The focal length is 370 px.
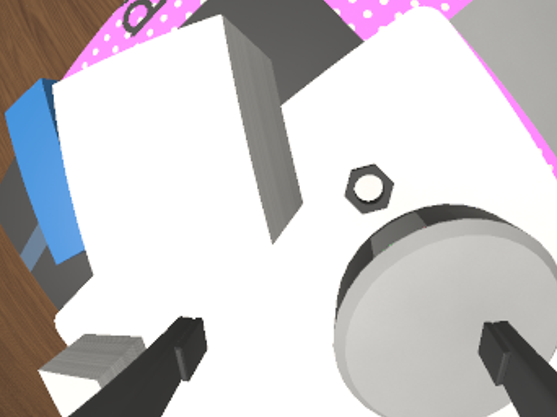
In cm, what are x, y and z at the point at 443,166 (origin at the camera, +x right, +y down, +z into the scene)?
(6.2, -1.5, 12.9)

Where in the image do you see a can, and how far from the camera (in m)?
[442,313], 0.105 m

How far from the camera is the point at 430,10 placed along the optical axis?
0.388ft

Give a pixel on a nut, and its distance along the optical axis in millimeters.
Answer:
[375, 204], 129 millimeters

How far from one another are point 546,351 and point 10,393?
183.5cm

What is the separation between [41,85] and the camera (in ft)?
0.424

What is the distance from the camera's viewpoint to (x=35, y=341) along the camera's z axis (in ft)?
3.472

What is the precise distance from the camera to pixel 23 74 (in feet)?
2.879

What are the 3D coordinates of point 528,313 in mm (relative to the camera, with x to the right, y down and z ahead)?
(80, 37, 99)

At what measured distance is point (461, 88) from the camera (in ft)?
0.400

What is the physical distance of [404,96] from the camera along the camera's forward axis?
12.7cm

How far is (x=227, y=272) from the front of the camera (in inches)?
6.08

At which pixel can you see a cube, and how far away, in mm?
(176,150), 88 mm

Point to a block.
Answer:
(88, 368)

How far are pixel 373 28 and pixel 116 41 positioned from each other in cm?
11.3

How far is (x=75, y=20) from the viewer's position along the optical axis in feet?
2.669
